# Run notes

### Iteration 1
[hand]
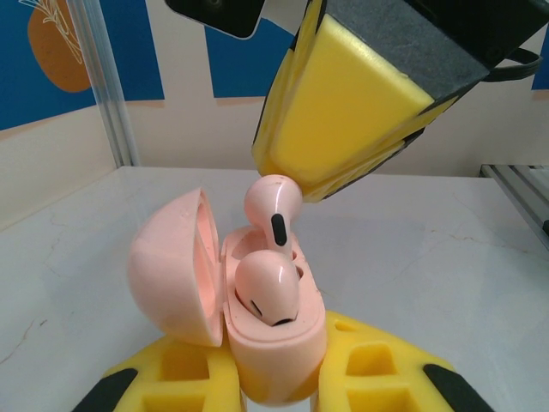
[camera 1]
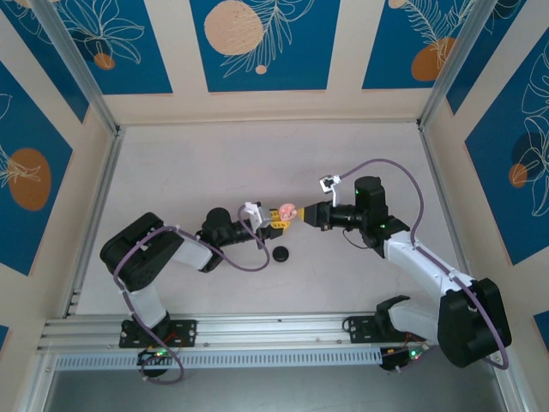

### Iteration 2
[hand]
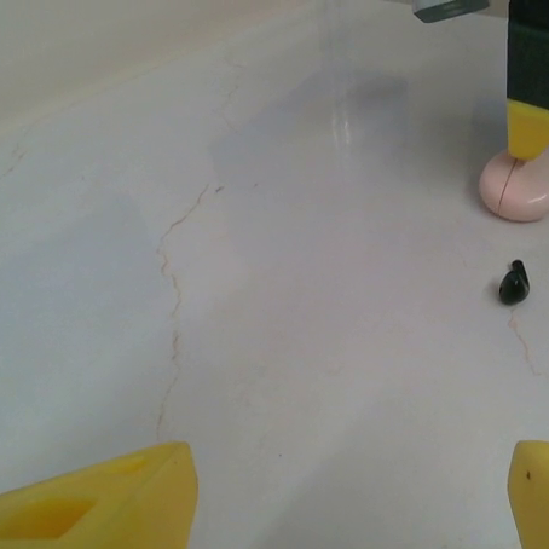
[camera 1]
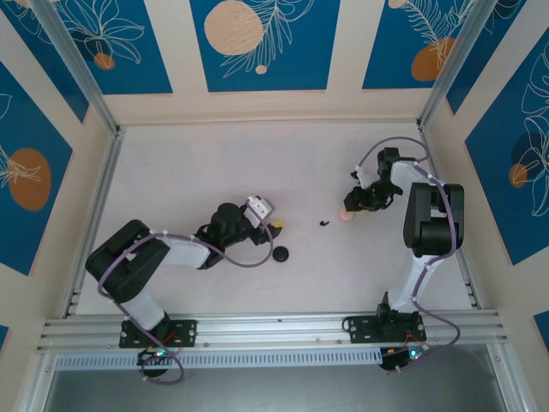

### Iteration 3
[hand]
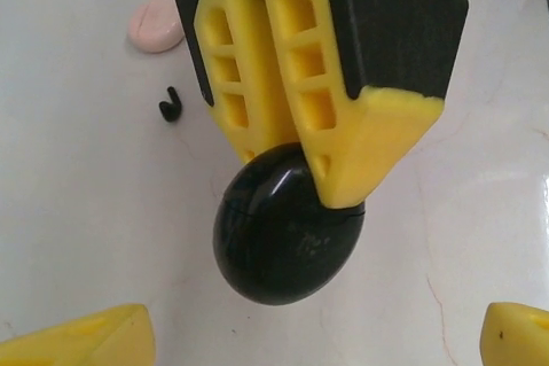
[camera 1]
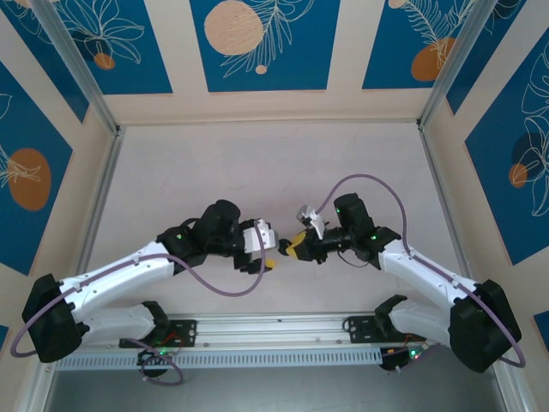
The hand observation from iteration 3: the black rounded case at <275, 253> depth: 0.119 m
